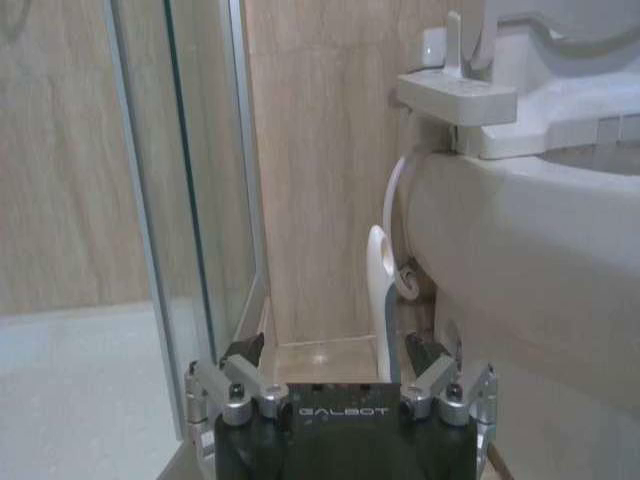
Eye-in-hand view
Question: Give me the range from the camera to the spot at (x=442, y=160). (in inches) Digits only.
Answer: 22

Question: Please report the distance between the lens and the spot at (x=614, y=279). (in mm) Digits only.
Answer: 319

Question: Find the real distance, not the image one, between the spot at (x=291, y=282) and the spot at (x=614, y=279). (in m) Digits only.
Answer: 0.62

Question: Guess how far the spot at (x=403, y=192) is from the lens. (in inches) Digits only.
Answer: 27

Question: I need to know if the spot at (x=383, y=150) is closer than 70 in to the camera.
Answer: yes

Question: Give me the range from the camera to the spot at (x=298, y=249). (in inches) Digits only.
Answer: 32

